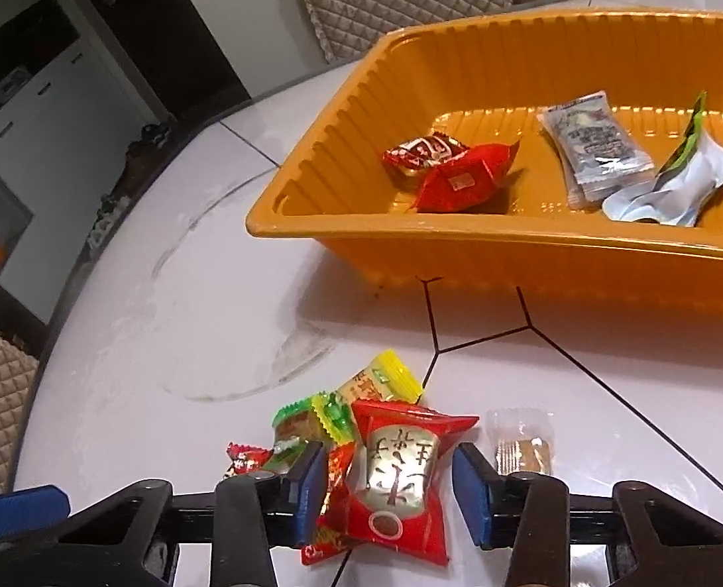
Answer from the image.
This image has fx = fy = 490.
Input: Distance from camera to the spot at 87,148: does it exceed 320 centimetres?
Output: No
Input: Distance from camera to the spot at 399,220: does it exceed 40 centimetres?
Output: No
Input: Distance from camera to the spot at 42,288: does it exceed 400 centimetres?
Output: No
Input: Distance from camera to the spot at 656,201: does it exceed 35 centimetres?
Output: No
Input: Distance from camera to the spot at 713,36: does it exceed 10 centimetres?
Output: Yes
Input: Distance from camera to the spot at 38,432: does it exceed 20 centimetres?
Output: Yes
